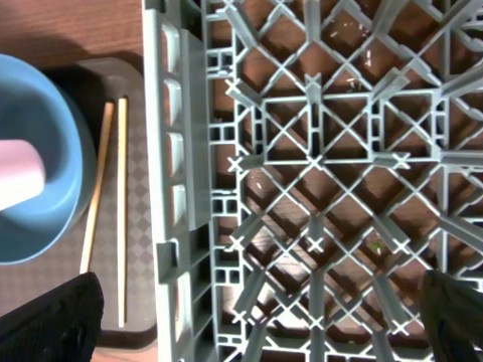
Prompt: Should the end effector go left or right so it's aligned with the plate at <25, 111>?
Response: left

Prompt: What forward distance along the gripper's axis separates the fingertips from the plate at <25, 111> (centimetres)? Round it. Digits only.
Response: 28

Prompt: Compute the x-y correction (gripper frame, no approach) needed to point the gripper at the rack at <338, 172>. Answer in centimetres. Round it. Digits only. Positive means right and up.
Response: (7, -4)

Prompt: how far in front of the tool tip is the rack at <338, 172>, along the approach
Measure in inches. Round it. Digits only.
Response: 8

